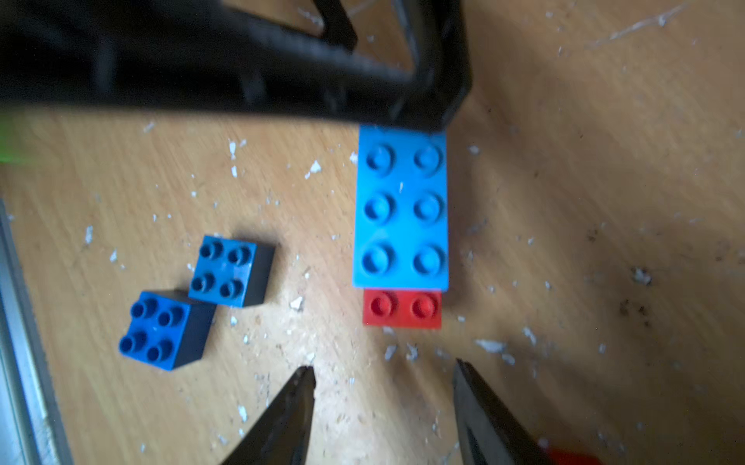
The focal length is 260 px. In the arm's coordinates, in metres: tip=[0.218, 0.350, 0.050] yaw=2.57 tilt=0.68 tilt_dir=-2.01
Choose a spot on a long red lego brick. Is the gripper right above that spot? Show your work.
Long red lego brick: at (397, 309)
Where the gripper would land: (385, 352)
Offset right in the image ≈ 0.008 m
Offset up in the image ≈ 0.023 m
Image right, in the arm's axes = (cos(yaw), sin(yaw)) = (cos(2.57), sin(2.57)) = (-0.841, 0.541)
Image up, in the arm's axes = (-sin(yaw), cos(yaw)) = (-0.541, -0.841)
Move = offset right × image right + offset up × image up = 0.008 × (-0.841, 0.541) + 0.023 × (-0.541, -0.841) = (-0.019, -0.015) m
Goal = tip + move = (0.218, 0.350) + (-0.019, -0.015) = (0.199, 0.335) m
Distance to move = √((-0.019)² + (-0.015)²) = 0.024 m
Lined up (within 0.02 m)? 0.024 ≥ 0.02, so no
